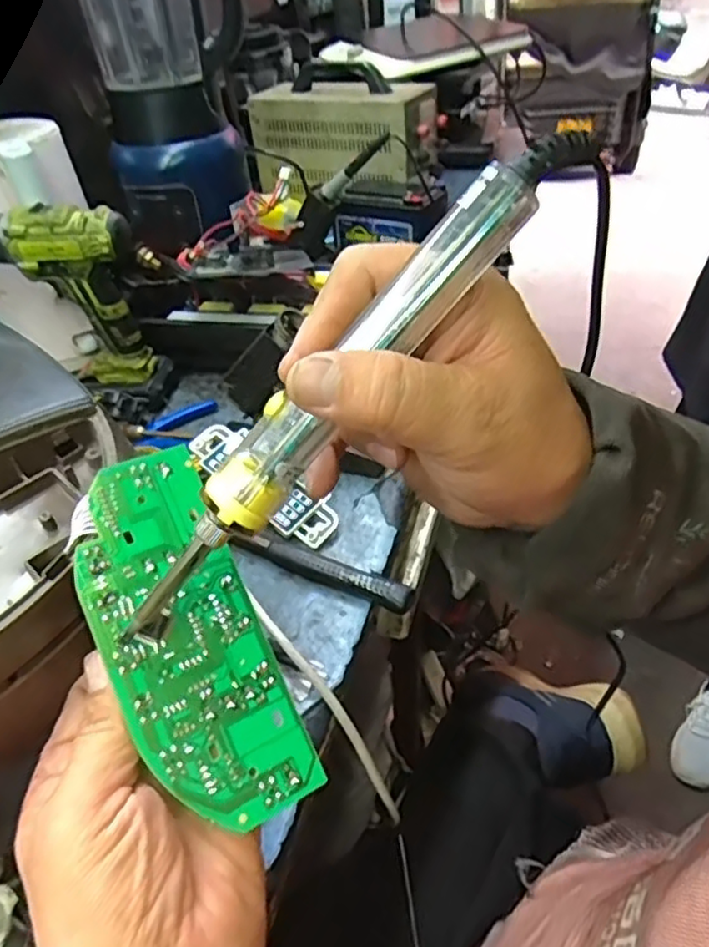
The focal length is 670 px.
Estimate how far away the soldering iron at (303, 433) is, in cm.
22.4
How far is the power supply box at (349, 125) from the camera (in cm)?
112.8
